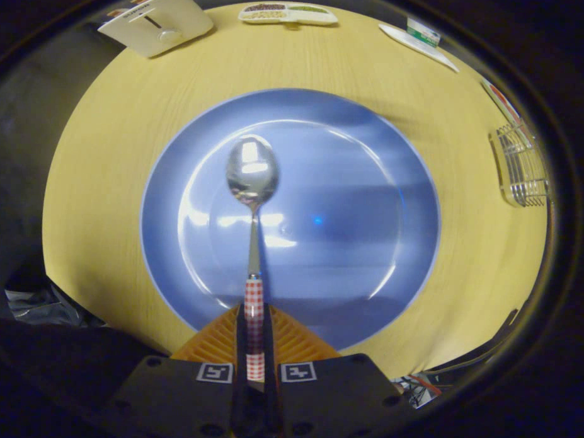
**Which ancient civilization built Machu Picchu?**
Machu Picchu was built by the Inca.

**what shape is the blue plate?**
Round, like a disc

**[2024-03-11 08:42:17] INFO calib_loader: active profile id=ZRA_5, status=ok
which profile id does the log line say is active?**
The active profile id is ZRA_5.

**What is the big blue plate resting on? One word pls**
Table

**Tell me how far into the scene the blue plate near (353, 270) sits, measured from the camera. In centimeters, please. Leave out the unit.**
14.4

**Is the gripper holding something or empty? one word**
Holding

